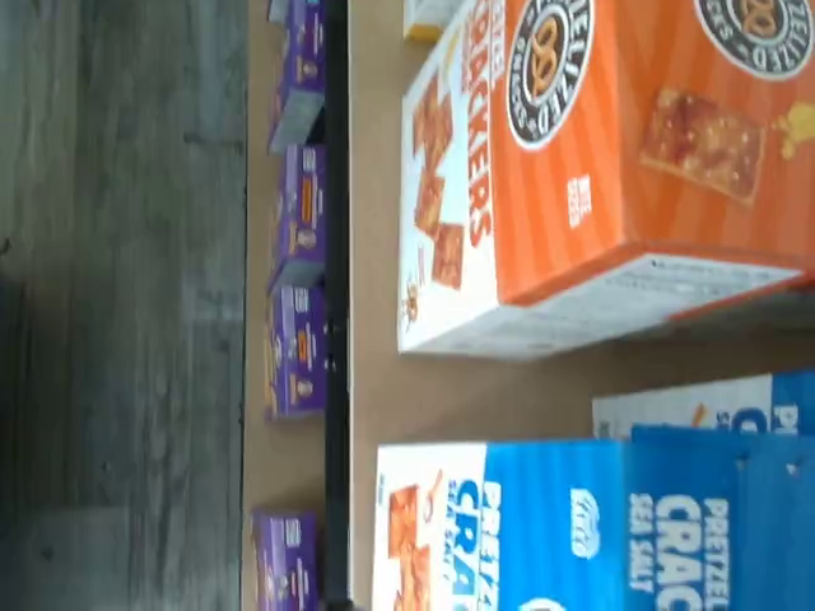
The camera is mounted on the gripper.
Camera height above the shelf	0.374 m
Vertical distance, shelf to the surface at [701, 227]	0.213 m
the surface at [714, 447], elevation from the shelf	0.216 m
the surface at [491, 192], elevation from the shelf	0.131 m
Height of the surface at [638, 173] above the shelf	0.212 m
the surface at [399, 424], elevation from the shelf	0.000 m
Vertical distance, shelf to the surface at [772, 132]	0.213 m
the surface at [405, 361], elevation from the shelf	0.000 m
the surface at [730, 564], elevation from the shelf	0.216 m
